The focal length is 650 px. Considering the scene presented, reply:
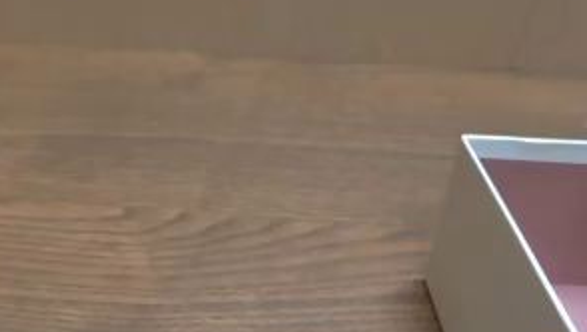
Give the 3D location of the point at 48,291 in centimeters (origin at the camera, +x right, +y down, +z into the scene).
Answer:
(-12.7, 6.5, 32.6)

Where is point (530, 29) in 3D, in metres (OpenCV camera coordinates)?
(0.209, -0.123, 0.604)

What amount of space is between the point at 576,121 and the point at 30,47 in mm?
480

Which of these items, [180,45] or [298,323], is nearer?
[298,323]

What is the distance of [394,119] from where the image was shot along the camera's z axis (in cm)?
52.6

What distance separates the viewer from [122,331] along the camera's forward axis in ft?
1.020

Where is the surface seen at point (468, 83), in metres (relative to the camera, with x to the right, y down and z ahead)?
(0.151, -0.074, 0.593)

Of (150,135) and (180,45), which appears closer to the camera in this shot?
(150,135)

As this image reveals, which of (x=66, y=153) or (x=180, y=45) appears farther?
(x=180, y=45)

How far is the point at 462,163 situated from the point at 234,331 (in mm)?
135

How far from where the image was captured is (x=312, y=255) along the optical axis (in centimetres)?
37.7

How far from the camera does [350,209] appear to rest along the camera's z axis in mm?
418

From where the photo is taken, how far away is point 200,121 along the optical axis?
1.619 feet

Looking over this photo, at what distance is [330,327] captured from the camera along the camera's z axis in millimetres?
332

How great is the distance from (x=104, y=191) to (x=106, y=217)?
0.029 metres

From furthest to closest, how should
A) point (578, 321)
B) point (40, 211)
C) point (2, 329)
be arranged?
point (40, 211) > point (578, 321) > point (2, 329)

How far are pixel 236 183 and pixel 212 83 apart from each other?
0.149 meters

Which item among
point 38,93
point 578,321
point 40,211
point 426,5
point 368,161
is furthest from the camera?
point 426,5

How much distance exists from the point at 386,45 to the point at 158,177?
27.6 cm

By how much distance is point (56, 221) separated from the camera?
37.6 centimetres

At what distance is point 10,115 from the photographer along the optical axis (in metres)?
0.473

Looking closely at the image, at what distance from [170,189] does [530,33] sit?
37.3 cm

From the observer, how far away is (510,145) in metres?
0.323
